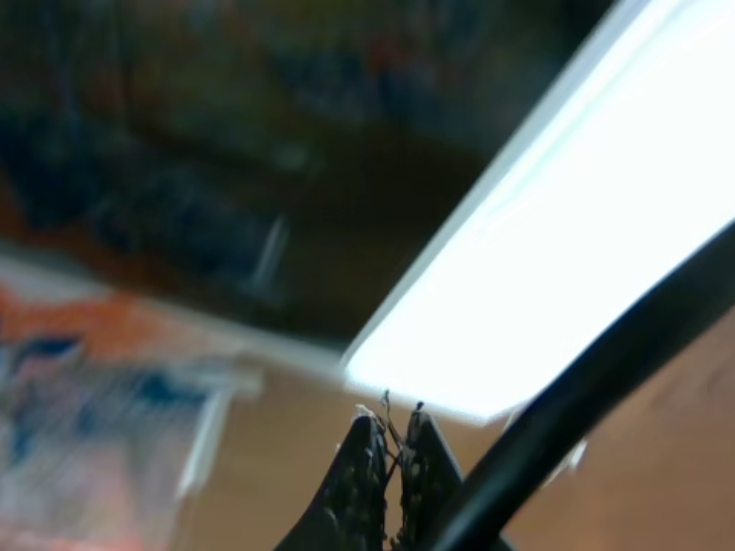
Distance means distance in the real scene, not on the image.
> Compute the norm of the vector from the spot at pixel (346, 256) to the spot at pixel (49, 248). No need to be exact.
2 ft
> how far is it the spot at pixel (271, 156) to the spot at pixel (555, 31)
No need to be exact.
5 ft
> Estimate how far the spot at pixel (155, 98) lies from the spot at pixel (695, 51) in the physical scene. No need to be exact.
4 ft
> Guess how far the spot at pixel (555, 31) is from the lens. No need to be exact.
7 ft
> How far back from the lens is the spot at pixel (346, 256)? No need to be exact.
4 ft
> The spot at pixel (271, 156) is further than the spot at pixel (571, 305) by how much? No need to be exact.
2 ft
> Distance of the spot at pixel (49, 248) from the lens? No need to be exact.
4 ft
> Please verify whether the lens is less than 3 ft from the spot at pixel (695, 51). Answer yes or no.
yes
